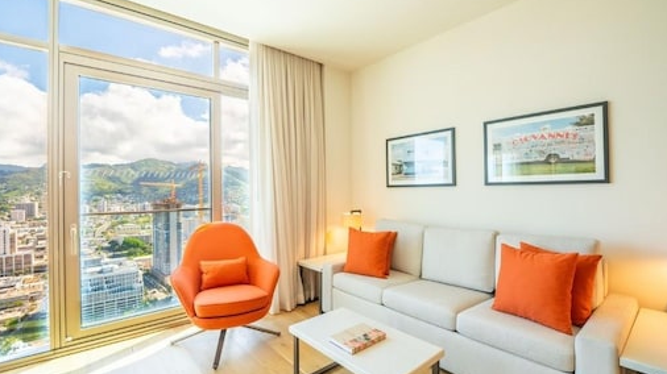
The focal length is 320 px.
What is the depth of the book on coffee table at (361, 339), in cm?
178.2
